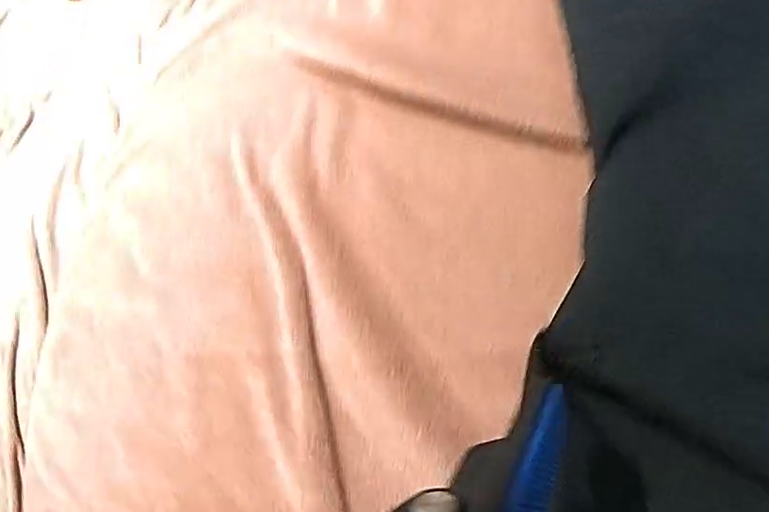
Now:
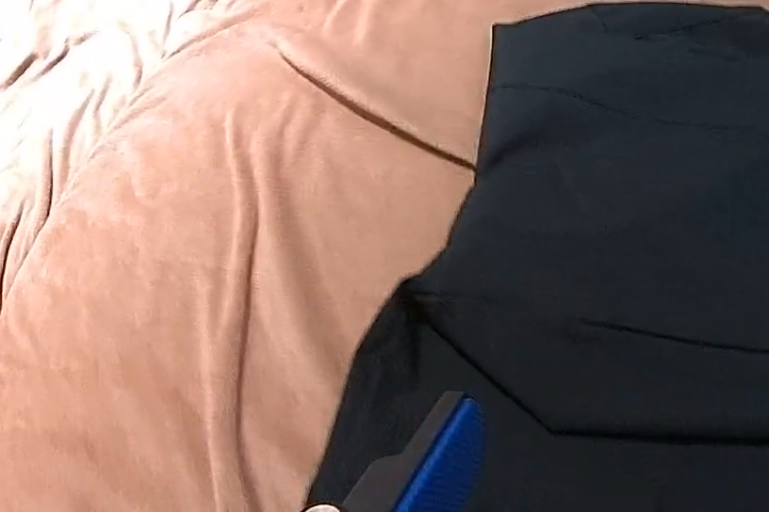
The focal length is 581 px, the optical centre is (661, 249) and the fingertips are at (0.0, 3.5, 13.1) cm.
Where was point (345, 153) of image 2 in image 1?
[398, 159]
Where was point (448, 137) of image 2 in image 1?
[531, 111]
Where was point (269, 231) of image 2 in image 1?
[324, 285]
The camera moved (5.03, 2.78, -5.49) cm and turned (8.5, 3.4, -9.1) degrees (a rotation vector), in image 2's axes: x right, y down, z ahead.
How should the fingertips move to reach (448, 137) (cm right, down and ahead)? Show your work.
Same point in image 1: (531, 111)
Lens distortion: too large to triangulate
Estimated depth ≈ 27.6 cm
Right of the camera ≈ -10.8 cm
Down from the camera ≈ -5.7 cm
Offset = (right, down, depth) - fingertips = (-10.8, -5.7, 27.6) - (0.0, 3.5, 13.1) = (-10.8, -9.2, 14.5) cm
Between the fingers? no
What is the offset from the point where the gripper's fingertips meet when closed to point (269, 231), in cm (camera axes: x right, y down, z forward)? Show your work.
Same point in image 1: (324, 285)
Lens distortion: large, but it has little effect on this depth
Corrected for the turn = (324, 285) rotated by (-8.5, -3.4, 9.1) degrees = (263, 316)
Parallax in y = 316 - 231 = 85 px
Pixels from centre = 316 - 249 = 67 px
Depth = (focal length × move down - pixels from centre × move ahead) / parallax = (581 × 2.78 - 67 × (-5.49)) / 85 = (1615.18 - (-367.83)) / 85 = 1983.01 / 85 = 23.3 cm
Right of the camera ≈ -18.9 cm
Down from the camera ≈ -0.9 cm
Offset = (right, down, depth) - fingertips = (-18.9, -0.9, 23.3) - (0.0, 3.5, 13.1) = (-18.9, -4.4, 10.2) cm
Between the fingers? no
